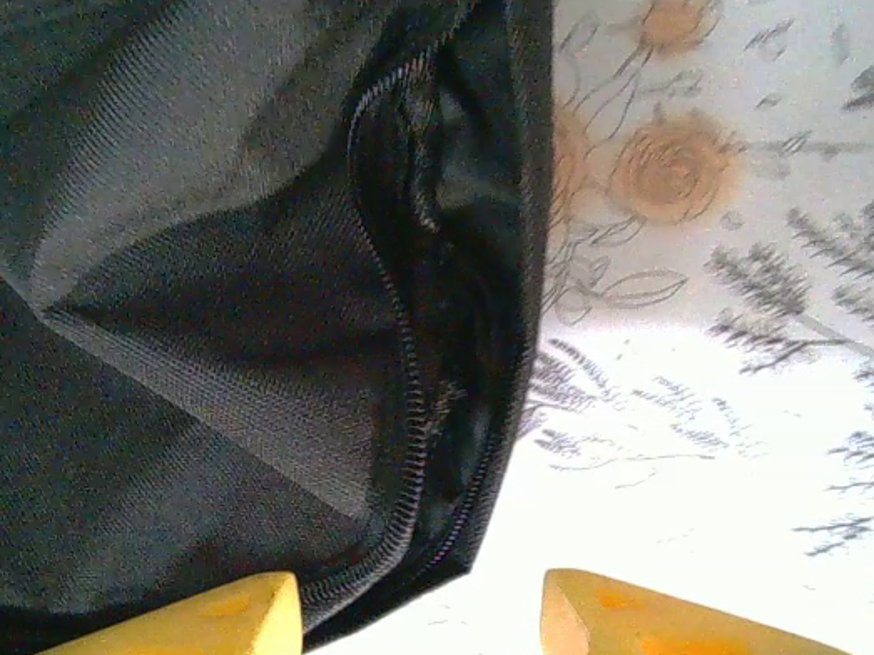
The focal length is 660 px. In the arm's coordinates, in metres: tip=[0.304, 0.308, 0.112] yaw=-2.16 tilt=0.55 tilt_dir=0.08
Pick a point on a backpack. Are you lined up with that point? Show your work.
Backpack: at (174, 286)
Going straight down, the gripper lands at: (540, 471)
Error right in the image ~ -0.062 m
Error up in the image ~ 0.049 m
Image right, in the arm's axes = (cos(yaw), sin(yaw)) = (cos(-2.16), sin(-2.16)) = (-0.556, -0.831)
Image up, in the arm's axes = (-sin(yaw), cos(yaw)) = (0.831, -0.556)
Move = error right * image right + error up * image up = -0.062 * (-0.556, -0.831) + 0.049 * (0.831, -0.556) = (0.075, 0.024) m
New position = tip + move = (0.304, 0.308) + (0.075, 0.024) = (0.379, 0.332) m
Length of the move = sqrt(0.075**2 + 0.024**2) = 0.079 m
Lined up (within 0.02 m)? 0.079 >= 0.02, so no
